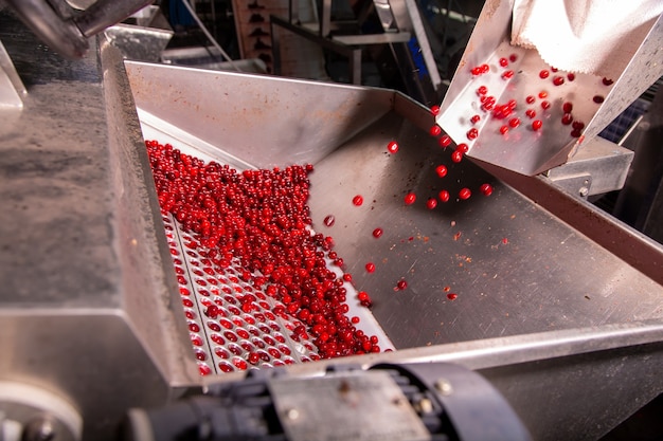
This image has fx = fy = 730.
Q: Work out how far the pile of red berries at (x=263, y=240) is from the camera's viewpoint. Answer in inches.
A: Looks like 36.7 in.
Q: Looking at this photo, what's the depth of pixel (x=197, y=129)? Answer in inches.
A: The depth is 42.1 in.
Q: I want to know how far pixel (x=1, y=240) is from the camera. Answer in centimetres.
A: I'd say 50.2 cm.
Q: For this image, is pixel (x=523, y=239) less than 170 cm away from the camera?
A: yes
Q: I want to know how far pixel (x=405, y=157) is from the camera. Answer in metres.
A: The camera is 0.995 m from pixel (x=405, y=157).
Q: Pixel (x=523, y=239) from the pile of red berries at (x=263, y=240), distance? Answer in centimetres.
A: Around 32.3 cm, point to point.
